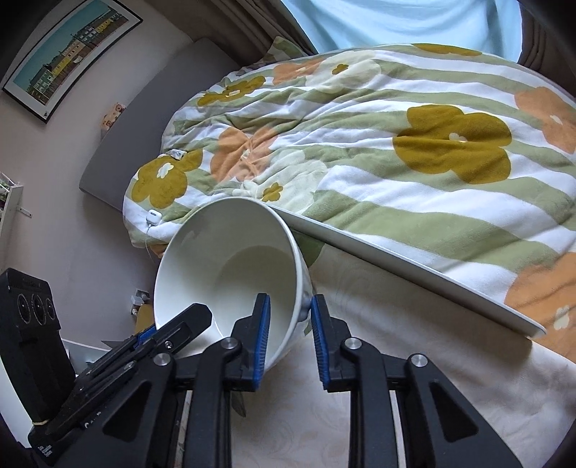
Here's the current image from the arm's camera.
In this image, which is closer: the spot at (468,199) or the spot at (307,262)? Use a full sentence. Between the spot at (468,199) and the spot at (307,262), the lens is nearest to the spot at (307,262).
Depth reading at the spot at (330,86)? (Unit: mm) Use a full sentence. The range from the camera to the spot at (330,86) is 541 mm.
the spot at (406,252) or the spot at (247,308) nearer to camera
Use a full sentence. Comparing the spot at (406,252) and the spot at (247,308), the smaller distance from the camera belongs to the spot at (247,308).
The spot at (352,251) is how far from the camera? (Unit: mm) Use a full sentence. The image puts the spot at (352,251) at a depth of 158 mm.
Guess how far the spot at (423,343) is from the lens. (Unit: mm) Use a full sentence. The image puts the spot at (423,343) at a depth of 117 mm.
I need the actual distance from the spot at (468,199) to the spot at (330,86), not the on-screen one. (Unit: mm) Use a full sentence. The actual distance between the spot at (468,199) and the spot at (330,86) is close to 517 mm.
